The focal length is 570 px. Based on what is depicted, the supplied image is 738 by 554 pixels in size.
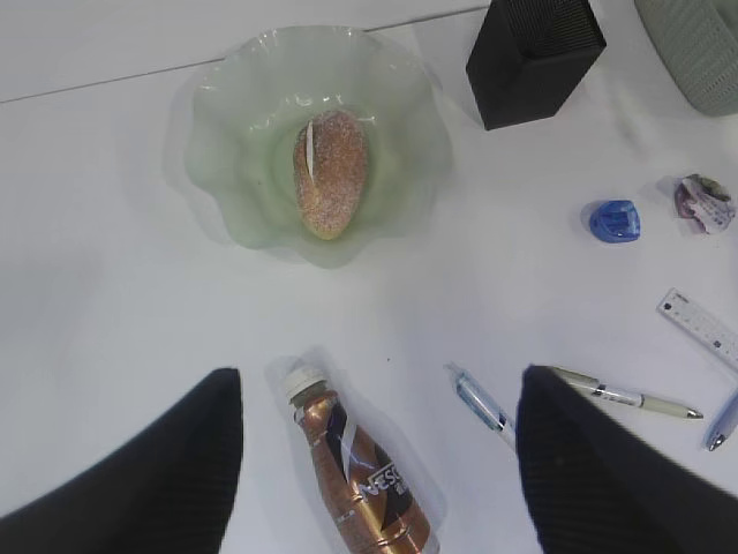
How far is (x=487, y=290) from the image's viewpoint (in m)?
0.498

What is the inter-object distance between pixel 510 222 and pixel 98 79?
0.404 meters

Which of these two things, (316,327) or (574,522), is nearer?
(574,522)

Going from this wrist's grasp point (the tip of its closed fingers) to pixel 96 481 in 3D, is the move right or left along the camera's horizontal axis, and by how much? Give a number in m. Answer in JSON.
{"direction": "left", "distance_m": 0.039}

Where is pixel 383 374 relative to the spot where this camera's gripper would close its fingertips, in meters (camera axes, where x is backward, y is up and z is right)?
(-0.351, -0.066, 0.009)

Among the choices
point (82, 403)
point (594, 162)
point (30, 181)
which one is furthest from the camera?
point (594, 162)

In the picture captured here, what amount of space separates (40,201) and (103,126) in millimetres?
86

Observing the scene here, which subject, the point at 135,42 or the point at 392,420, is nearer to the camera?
the point at 392,420

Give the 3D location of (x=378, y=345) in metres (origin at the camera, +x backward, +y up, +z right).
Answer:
(-0.478, -0.074, 0.008)

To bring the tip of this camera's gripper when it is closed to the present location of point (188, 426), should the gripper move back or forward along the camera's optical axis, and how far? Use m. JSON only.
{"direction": "back", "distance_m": 0.029}

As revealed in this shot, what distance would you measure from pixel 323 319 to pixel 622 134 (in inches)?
13.33

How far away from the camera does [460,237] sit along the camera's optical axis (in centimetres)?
51.1

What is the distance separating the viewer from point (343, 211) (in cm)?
46.2

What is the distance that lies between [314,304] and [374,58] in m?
0.223

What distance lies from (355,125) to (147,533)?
433 mm

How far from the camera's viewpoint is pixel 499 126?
0.543 m

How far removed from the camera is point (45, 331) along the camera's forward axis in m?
0.464

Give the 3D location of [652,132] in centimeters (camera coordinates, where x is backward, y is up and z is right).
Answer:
(-55.5, 12.2, 27.4)

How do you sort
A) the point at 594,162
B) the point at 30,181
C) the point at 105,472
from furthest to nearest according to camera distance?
the point at 594,162 → the point at 30,181 → the point at 105,472

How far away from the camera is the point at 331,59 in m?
0.513

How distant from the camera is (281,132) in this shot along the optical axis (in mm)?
526

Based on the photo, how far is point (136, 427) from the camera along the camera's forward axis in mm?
448

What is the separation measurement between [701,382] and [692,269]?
0.330ft

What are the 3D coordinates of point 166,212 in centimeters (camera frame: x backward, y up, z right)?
(-50.0, 3.9, -17.9)

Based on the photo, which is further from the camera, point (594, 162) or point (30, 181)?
point (594, 162)

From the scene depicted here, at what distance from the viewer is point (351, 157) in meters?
0.458

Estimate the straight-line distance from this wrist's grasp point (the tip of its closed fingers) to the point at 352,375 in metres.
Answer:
0.356
